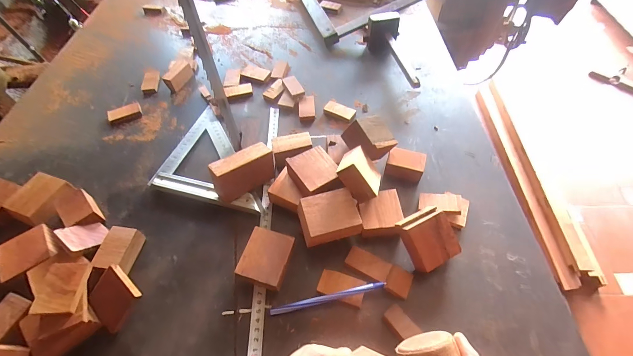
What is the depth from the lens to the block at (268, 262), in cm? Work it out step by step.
Edge pixels: (273, 230), (255, 284)
Actual size across the view ≈ 7.0 cm
Apparent size = √((273 - 255)² + (284 - 230)²) = 57 px
Focal length ≈ 310 px
Distance from the camera = focal length · actual size / apparent size = 310 · 7.0 / 57 = 38.1 cm
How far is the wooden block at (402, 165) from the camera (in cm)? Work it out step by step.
Edge pixels: (386, 160), (424, 170)
Actual size across the view ≈ 5.9 cm
Apparent size = √((424 - 386)² + (170 - 160)²) = 39 px
Distance from the camera = focal length · actual size / apparent size = 310 · 5.9 / 39 = 46.9 cm
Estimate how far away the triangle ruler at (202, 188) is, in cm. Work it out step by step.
Edge pixels: (177, 144), (261, 210)
Actual size across the view ≈ 16.7 cm
Apparent size = √((261 - 177)² + (210 - 144)²) = 107 px
Distance from the camera = focal length · actual size / apparent size = 310 · 16.7 / 107 = 48.4 cm
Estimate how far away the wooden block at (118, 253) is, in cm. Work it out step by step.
Edge pixels: (127, 227), (105, 269)
Actual size across the view ≈ 6.1 cm
Apparent size = √((127 - 105)² + (269 - 227)²) = 47 px
Distance from the camera = focal length · actual size / apparent size = 310 · 6.1 / 47 = 40.2 cm
